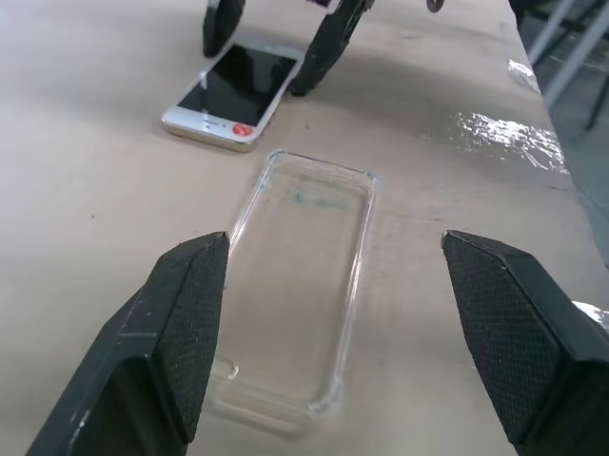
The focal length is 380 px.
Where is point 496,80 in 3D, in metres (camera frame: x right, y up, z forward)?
(0.155, 0.121, 0.300)

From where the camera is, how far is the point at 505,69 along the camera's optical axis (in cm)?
31.4

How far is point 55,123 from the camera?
0.646ft

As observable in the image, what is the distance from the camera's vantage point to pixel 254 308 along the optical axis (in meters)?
0.14

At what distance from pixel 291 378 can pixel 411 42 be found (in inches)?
12.11

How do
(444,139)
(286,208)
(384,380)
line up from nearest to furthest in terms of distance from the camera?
(384,380), (286,208), (444,139)

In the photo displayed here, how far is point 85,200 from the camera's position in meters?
0.17

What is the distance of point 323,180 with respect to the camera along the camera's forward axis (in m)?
0.20

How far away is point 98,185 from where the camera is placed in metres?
0.17

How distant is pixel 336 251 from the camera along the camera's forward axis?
169 millimetres

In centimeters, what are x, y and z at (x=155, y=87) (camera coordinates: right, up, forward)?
(-9.2, 8.8, 23.1)

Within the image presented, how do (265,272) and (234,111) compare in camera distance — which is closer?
(265,272)

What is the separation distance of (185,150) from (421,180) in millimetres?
128

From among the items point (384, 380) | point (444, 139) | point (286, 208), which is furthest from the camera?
point (444, 139)

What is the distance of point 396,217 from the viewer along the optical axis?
7.37 inches

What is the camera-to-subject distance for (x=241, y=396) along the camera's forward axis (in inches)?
4.79

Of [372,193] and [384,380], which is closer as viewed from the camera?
[384,380]

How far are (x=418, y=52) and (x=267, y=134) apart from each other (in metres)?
0.18

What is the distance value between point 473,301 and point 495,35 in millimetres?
372

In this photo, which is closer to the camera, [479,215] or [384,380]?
[384,380]

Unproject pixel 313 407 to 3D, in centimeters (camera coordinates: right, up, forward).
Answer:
(0.3, -5.9, 12.3)

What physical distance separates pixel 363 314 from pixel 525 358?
8.6 cm
